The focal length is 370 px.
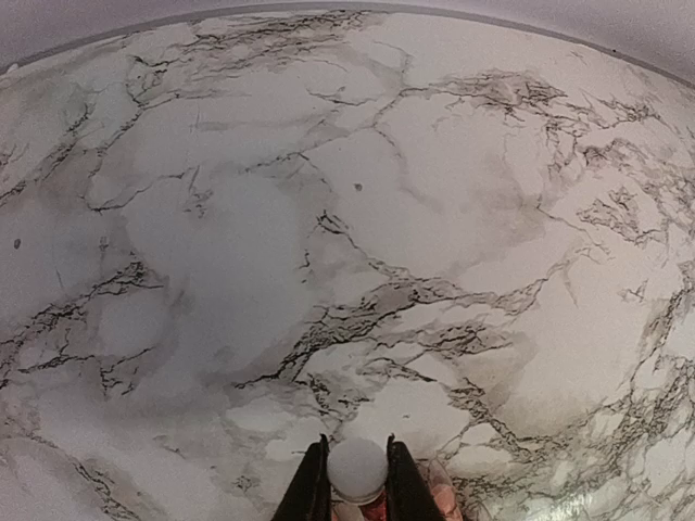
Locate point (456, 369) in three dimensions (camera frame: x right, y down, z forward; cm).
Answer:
(4.6, 4.6, 15.6)

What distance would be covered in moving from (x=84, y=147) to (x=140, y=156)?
38 mm

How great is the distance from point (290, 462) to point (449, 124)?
18.5cm

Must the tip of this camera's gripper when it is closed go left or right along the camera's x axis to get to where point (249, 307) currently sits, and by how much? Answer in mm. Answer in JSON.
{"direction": "left", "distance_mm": 45}

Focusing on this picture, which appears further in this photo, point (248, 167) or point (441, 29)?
point (441, 29)

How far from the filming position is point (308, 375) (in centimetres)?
14.5

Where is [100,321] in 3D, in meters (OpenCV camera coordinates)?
(-0.112, 0.024, 0.134)

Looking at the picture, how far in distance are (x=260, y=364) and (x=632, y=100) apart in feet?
1.169

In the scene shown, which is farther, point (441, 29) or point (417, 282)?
point (441, 29)

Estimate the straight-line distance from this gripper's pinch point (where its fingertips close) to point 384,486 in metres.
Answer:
0.025

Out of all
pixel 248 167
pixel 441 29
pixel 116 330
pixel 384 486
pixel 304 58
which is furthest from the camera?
pixel 441 29

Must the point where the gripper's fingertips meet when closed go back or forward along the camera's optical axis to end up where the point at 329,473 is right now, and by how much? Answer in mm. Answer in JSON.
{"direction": "back", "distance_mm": 19}

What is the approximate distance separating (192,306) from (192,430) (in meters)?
0.052

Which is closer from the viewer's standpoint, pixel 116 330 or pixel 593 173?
pixel 116 330

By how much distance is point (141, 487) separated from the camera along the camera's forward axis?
0.120 metres

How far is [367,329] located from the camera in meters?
0.154

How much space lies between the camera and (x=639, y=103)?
0.787 ft

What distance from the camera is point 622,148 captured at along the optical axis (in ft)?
0.710

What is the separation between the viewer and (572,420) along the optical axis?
0.524 feet

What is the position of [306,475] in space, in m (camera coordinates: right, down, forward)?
(-0.011, 0.047, 0.073)

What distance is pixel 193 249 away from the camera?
0.149m

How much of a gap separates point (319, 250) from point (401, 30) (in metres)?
0.157

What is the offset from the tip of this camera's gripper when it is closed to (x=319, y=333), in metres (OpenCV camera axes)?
(-0.015, -0.026, 0.057)

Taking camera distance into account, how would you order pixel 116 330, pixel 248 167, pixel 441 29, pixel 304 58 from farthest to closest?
pixel 441 29 → pixel 304 58 → pixel 248 167 → pixel 116 330

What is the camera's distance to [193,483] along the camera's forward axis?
0.412 ft

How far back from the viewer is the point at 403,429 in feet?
0.479

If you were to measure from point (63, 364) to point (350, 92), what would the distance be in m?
0.196
